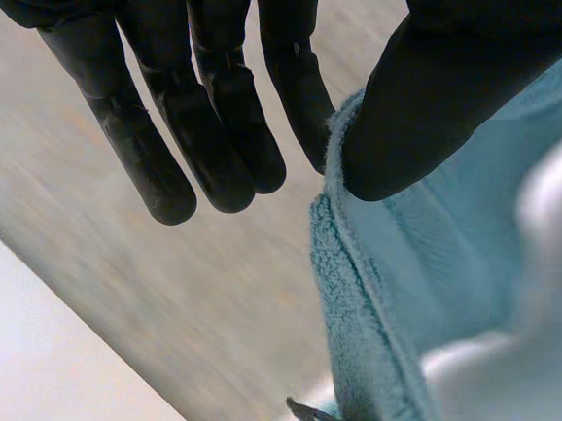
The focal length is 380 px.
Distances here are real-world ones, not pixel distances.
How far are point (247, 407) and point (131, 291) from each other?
0.278 meters

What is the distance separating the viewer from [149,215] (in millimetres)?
615

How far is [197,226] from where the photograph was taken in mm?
622

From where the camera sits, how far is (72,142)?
0.600 metres

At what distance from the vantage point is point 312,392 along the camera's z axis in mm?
613

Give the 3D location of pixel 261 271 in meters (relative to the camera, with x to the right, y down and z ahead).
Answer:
(-0.033, 0.102, 0.633)

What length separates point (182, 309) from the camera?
62.6cm

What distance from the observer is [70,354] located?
21.86 inches

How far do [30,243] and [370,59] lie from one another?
0.630m

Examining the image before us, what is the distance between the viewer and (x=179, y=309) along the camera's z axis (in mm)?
625

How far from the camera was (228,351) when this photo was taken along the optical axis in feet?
2.081

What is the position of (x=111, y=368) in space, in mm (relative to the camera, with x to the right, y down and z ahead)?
(-259, 242, 569)

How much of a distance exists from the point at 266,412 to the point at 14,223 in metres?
0.521

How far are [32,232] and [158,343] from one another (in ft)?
0.893

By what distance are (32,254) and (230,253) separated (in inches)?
12.62

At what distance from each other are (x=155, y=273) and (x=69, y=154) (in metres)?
0.235

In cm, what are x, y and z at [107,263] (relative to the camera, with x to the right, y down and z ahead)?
(-28.3, 8.6, 61.3)

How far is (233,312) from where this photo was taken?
632 mm
